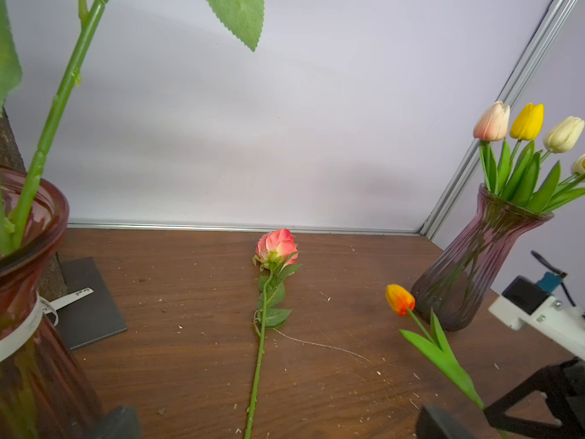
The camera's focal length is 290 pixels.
Q: At what distance from the camera does the spot at x=65, y=283 appear? Answer in a sentence.
A: I'd estimate 339 millimeters.
Q: Is the spot at x=198, y=238 nearer the camera than the spot at x=450, y=207 is?
A: Yes.
Q: The spot at x=11, y=273 or the spot at x=143, y=206: which one is farther away from the camera? Answer in a sentence.
A: The more distant is the spot at x=143, y=206.
